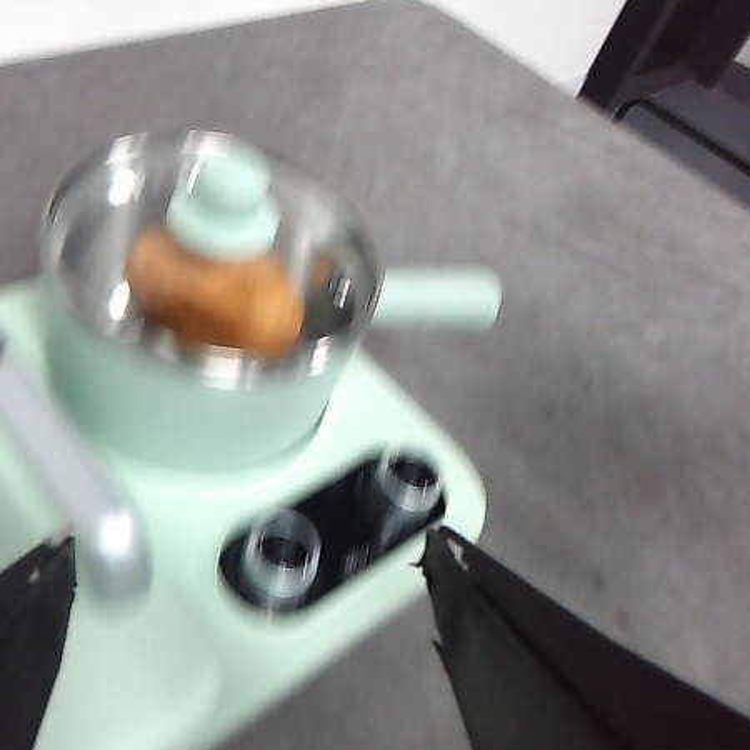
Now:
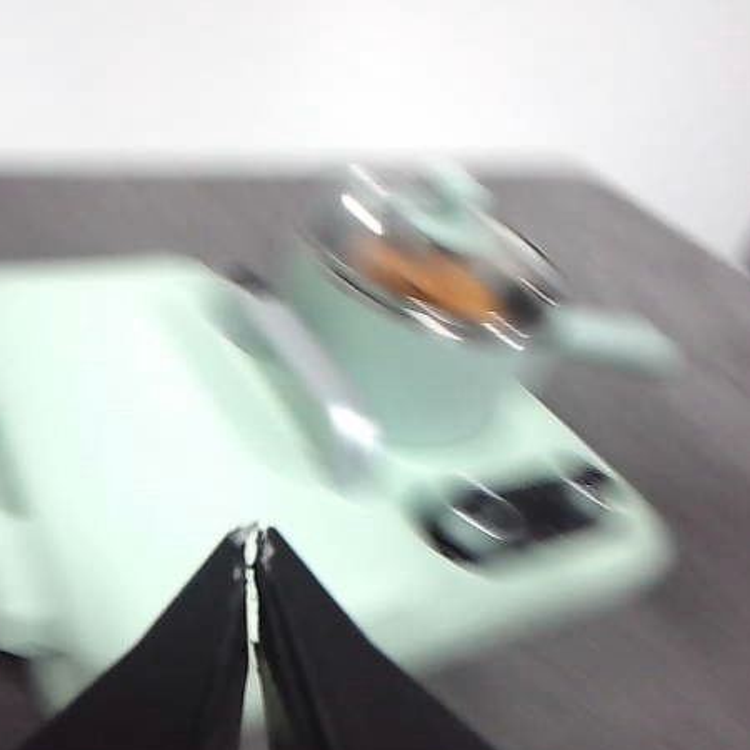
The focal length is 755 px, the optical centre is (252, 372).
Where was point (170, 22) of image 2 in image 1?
out of view
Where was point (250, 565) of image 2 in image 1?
on the gripper
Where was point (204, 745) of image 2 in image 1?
on the gripper
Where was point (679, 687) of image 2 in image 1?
hidden
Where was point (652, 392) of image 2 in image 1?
hidden
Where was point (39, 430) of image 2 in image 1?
out of view
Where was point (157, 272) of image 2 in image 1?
out of view
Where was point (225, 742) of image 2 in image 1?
on the gripper
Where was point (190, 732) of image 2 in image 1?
on the gripper
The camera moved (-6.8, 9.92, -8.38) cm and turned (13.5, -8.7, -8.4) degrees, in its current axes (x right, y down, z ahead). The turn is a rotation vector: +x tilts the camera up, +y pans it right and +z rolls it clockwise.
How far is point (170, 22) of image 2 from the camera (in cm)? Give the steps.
Same point in image 1: out of view, so can't triangulate
Depth by eye ≈ 70.8 cm
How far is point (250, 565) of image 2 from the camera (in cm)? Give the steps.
Same point in image 1: it moves with the camera, so can't triangulate
Depth by eye ≈ 10.6 cm
